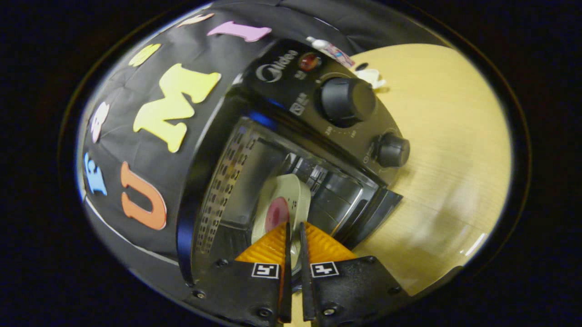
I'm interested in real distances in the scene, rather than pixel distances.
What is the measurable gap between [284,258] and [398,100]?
0.311 meters

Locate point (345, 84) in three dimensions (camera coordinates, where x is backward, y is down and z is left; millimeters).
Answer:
(-64, -50, -29)

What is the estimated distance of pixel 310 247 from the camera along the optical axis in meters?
0.091

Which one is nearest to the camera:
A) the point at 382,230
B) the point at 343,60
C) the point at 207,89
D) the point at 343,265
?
the point at 343,265

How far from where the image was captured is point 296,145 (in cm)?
9.4

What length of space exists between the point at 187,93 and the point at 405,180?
2.161 feet

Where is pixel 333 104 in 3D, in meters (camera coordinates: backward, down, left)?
(-0.072, -0.039, -0.023)

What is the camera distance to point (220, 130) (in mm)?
72

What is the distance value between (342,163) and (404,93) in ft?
0.784

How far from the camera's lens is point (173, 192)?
41.5cm

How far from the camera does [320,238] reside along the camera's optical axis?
0.103m

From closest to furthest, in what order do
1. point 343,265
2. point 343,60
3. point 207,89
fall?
point 343,265 < point 343,60 < point 207,89

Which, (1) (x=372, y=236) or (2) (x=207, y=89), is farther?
(2) (x=207, y=89)

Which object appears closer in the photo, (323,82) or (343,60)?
(323,82)

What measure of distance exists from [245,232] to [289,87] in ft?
1.048

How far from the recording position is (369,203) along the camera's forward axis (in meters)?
0.146

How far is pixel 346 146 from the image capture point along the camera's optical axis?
0.097 meters

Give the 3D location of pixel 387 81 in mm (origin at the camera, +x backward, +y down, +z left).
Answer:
(-224, -217, -216)

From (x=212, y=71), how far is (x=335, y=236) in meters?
0.645

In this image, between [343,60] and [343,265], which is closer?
[343,265]

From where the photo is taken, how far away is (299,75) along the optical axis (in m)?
0.067

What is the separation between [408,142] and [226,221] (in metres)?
0.341

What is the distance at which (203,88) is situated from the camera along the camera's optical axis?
0.385m
